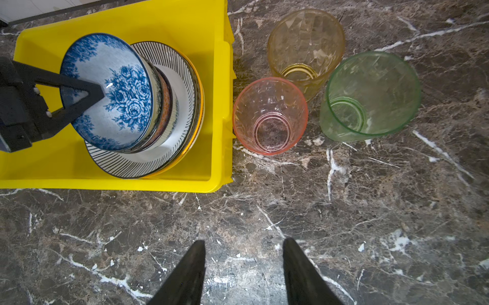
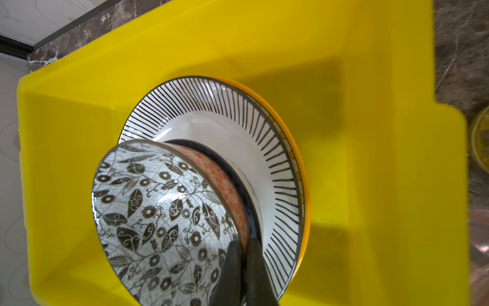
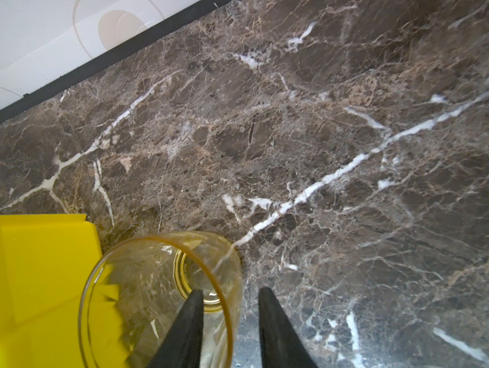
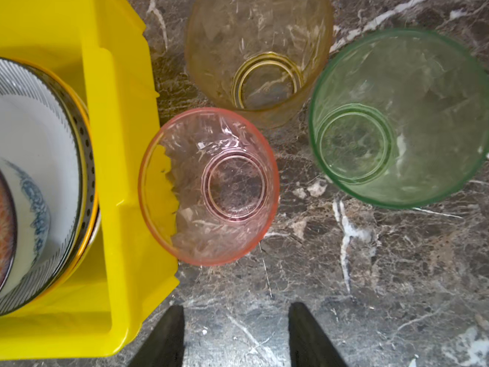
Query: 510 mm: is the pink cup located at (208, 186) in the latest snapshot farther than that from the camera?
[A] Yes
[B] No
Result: B
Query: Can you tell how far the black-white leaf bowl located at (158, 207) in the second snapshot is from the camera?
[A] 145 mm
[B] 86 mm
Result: A
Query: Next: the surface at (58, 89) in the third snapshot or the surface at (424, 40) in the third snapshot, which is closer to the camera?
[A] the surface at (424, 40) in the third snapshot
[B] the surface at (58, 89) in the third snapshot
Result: A
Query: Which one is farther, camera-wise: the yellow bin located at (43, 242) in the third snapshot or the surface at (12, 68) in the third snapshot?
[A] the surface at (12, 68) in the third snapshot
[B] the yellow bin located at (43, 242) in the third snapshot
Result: A
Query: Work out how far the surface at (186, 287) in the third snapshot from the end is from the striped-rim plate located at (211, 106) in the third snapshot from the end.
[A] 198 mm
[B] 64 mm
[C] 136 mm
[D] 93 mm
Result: C
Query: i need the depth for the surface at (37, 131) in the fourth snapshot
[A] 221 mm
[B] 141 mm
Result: A
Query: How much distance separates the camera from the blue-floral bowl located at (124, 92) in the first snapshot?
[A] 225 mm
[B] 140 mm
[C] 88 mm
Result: A
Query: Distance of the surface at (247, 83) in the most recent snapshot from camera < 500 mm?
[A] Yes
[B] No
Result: A
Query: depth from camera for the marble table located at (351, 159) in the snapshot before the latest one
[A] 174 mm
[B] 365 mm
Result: A
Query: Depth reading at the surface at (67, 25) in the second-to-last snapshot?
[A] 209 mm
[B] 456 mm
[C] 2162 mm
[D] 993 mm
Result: A
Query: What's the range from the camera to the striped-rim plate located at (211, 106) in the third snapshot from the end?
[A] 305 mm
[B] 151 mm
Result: B
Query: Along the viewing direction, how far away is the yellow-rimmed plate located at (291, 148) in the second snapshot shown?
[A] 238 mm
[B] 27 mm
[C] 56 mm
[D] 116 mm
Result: D
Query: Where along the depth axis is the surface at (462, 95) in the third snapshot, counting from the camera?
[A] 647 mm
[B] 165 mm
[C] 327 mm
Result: B
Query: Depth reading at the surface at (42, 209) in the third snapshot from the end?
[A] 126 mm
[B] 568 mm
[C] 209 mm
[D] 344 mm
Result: C
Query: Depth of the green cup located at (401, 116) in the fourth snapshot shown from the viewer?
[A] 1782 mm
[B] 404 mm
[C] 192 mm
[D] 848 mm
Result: C
